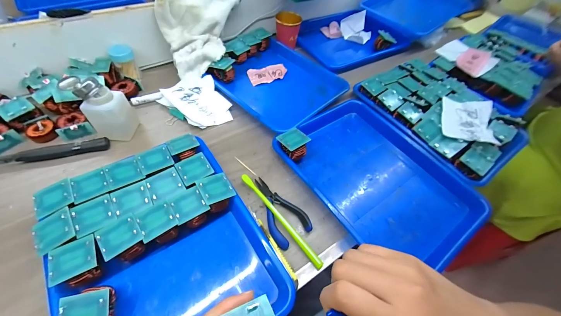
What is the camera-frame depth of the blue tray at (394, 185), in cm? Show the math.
Edges: (300, 125), (461, 249)
Physical size parallel to the image plane ≈ 36.6 cm
Apparent size = sqrt((461 - 300)^2 + (249 - 125)^2) = 203 px
Focal length ≈ 240 px
Distance = focal length * physical size / apparent size = 240 * 36.6 / 203 = 43.3 cm
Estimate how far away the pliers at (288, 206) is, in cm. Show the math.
Edges: (255, 179), (312, 228)
Physical size parallel to the image plane ≈ 12.6 cm
Apparent size = sqrt((312 - 255)^2 + (228 - 179)^2) = 75 px
Distance = focal length * physical size / apparent size = 240 * 12.6 / 75 = 40.3 cm
